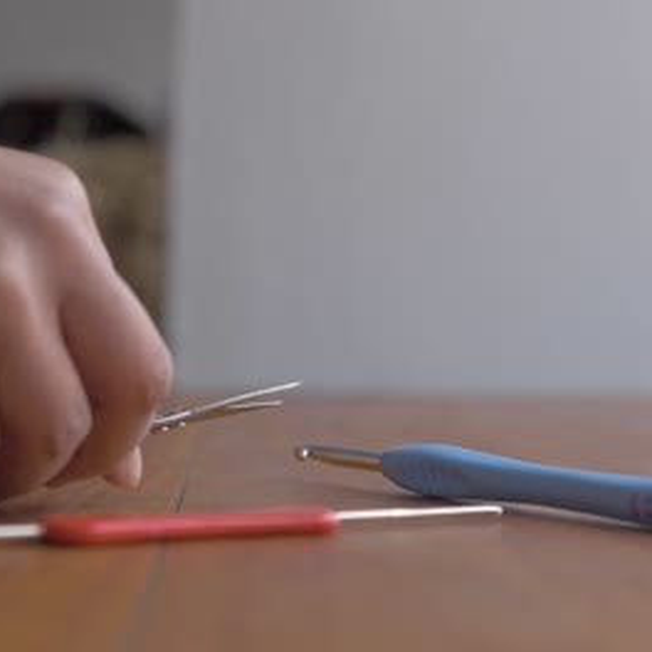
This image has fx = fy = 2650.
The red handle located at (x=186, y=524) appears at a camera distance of 56.7 cm.
